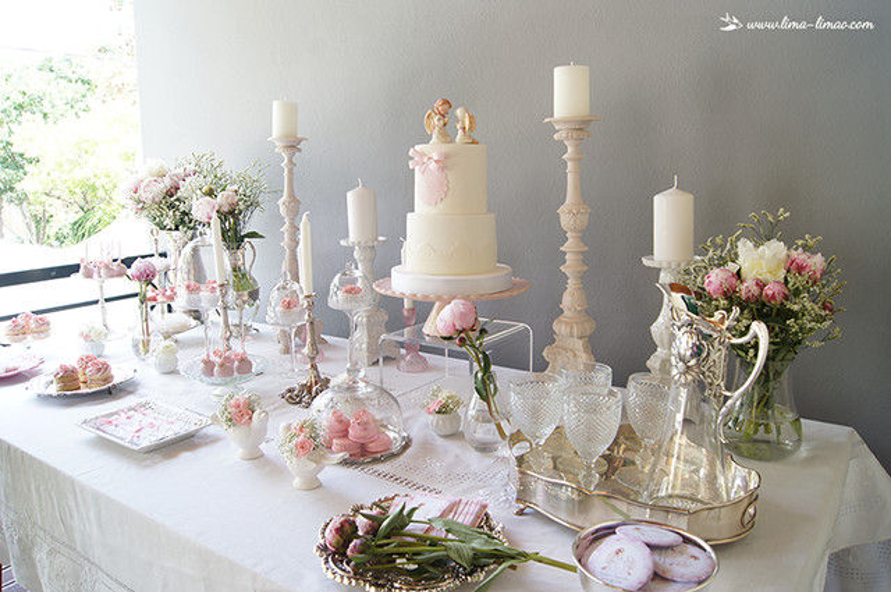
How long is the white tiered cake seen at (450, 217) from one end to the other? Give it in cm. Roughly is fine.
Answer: About 36 cm.
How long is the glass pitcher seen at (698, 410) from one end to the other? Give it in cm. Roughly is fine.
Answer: About 27 cm.
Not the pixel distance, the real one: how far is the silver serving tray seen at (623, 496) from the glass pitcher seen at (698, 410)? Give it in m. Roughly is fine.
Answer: Around 0.15 m.
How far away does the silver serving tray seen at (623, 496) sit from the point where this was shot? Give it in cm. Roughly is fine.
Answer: Approximately 118 cm.
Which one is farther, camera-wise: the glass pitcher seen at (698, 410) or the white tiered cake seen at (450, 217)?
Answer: The white tiered cake is the farther one.
